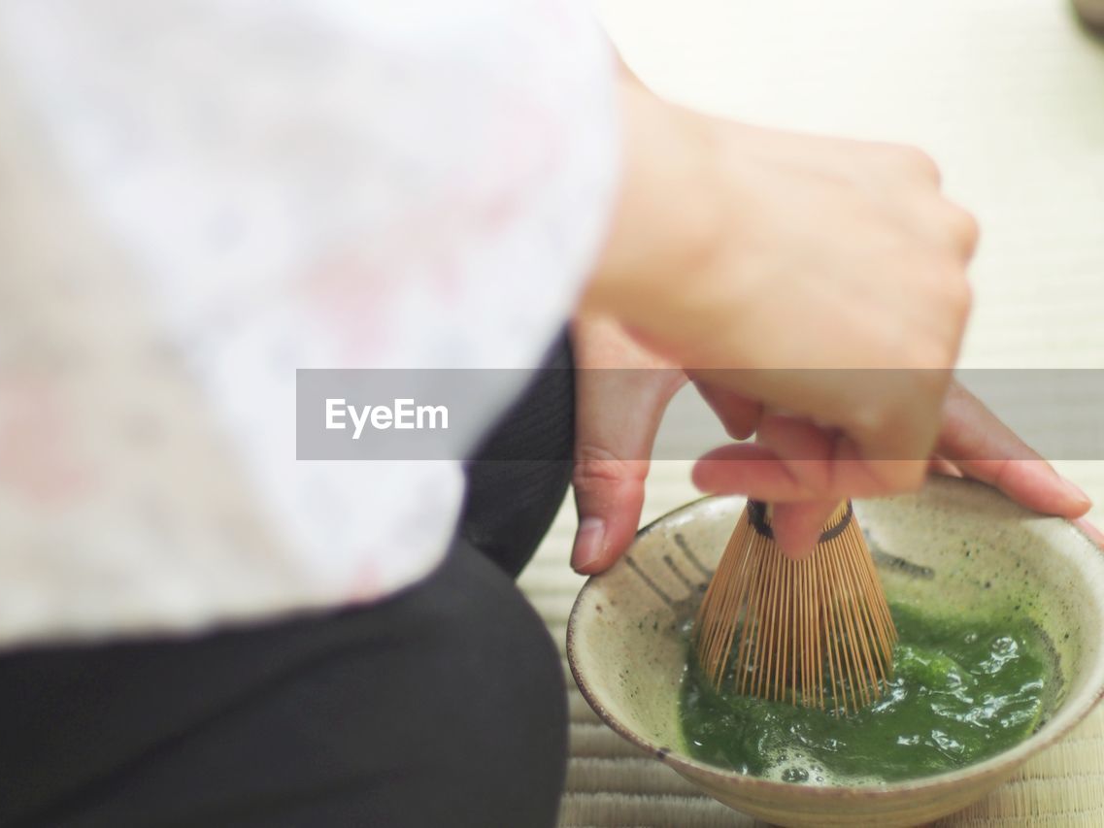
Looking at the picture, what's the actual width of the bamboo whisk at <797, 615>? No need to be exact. 6 centimetres
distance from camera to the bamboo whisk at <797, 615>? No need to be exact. 53 centimetres
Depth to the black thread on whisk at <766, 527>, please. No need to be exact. 52 centimetres
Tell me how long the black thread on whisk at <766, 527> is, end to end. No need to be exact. 3 centimetres
